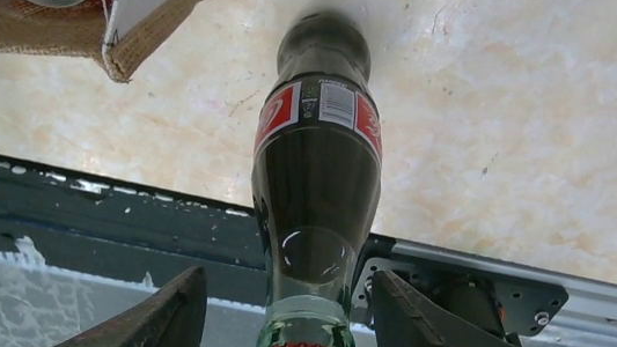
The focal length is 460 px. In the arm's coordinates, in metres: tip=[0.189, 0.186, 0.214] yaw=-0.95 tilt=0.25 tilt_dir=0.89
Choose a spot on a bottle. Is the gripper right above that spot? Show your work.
Bottle: pixel (318, 140)
Going straight down, the gripper lands at: (290, 274)
Offset right in the image ≈ 0.007 m
Offset up in the image ≈ 0.024 m
Image right, in the arm's axes = (cos(yaw), sin(yaw)) = (cos(-0.95), sin(-0.95)) = (0.582, -0.813)
Image up, in the arm's axes = (-sin(yaw), cos(yaw)) = (0.813, 0.582)
Move = offset right × image right + offset up × image up = 0.007 × (0.582, -0.813) + 0.024 × (0.813, 0.582) = (0.024, 0.008) m
Goal = tip + move = (0.189, 0.186) + (0.024, 0.008) = (0.213, 0.194) m
Length of the move = √(0.024² + 0.008²) = 0.025 m
Lined up (within 0.02 m)? 0.025 ≥ 0.02, so no
